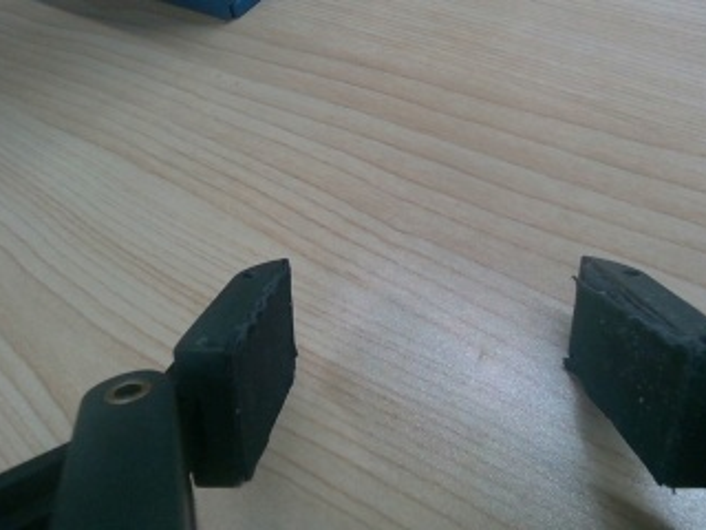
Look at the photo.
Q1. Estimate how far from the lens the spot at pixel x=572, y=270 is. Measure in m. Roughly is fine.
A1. 0.11 m.

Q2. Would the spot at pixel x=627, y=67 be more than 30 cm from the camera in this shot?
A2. No.

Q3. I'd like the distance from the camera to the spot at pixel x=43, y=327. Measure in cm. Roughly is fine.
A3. 15 cm.

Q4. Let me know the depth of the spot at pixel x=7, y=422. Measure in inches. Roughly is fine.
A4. 5 in.

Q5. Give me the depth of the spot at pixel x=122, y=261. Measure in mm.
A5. 153 mm.

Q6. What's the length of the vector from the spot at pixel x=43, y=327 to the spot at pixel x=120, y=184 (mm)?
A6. 55 mm.

